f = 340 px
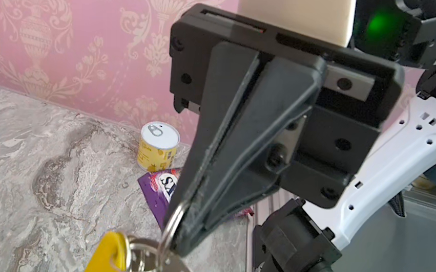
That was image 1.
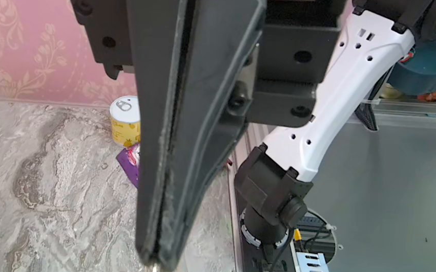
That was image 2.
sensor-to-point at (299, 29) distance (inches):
5.2
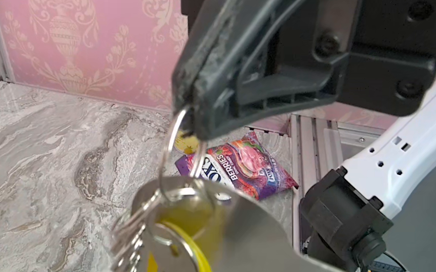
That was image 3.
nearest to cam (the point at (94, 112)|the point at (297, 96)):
point at (297, 96)
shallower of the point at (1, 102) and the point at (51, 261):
point at (51, 261)
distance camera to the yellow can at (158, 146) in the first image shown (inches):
24.6
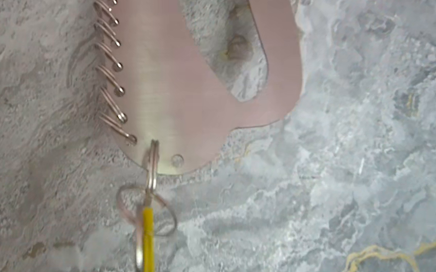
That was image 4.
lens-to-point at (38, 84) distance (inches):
6.3
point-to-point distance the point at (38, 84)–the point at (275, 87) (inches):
4.7
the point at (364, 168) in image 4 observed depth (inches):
7.4
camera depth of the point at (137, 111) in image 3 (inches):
28.9
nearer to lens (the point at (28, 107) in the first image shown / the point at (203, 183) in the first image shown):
point at (203, 183) in the first image shown
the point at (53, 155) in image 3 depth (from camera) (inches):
24.3
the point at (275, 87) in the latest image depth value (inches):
7.1
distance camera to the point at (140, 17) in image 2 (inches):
4.2
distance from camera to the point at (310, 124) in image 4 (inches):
7.2
